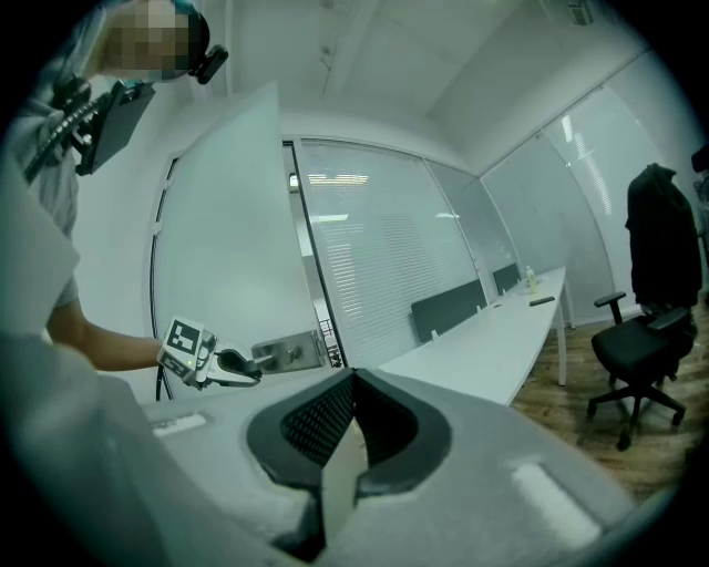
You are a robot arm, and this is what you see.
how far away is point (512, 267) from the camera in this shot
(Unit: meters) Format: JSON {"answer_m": 1.513}
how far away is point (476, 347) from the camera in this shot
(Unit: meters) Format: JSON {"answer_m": 0.588}
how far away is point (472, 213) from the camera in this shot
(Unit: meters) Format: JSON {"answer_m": 1.485}
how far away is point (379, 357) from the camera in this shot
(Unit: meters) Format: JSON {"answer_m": 0.796}
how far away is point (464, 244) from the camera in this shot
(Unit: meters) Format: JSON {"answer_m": 1.282}
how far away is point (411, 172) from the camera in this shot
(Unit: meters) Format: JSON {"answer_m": 1.283}
